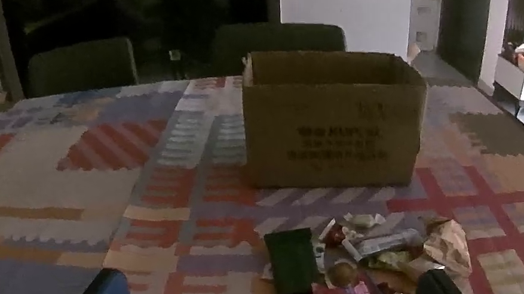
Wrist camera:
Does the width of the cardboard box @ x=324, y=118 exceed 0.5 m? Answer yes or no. No
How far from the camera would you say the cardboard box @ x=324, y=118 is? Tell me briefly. The cardboard box @ x=324, y=118 sits about 0.444 m away.
